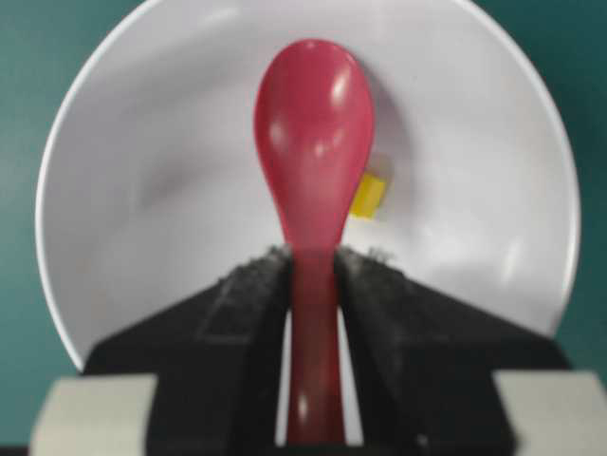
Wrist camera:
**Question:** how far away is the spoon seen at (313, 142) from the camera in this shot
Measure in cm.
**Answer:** 18.5 centimeters.

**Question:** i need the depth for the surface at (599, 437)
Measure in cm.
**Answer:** 6.9 centimeters.

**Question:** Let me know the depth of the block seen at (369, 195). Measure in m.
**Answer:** 0.221 meters.

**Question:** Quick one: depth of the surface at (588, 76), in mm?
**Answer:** 231 millimeters.

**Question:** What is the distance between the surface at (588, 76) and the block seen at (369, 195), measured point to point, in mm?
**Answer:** 95 millimeters.

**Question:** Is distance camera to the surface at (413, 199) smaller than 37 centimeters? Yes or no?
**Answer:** Yes.

